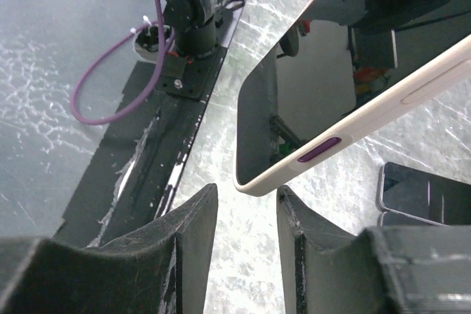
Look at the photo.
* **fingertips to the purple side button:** 0.063 m
